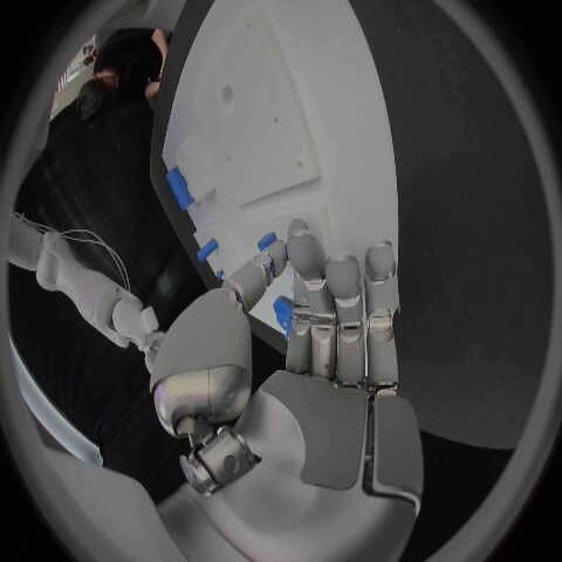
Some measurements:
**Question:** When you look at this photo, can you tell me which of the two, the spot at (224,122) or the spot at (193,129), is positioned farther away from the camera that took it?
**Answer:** Probably the spot at (193,129).

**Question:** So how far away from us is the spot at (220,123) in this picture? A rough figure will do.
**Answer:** The camera is 119 mm from the spot at (220,123).

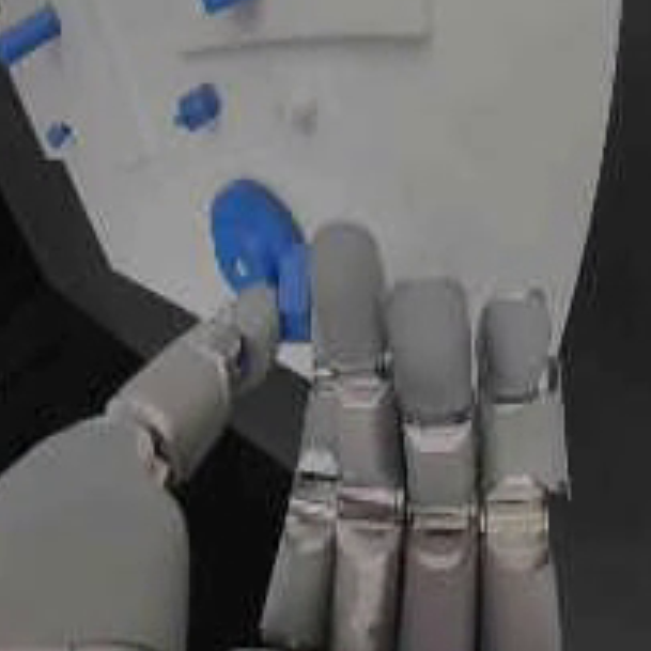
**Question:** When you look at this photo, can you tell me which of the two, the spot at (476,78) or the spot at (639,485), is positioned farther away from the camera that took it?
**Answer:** Probably the spot at (639,485).

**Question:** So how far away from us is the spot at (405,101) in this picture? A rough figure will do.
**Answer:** The camera is 139 mm from the spot at (405,101).

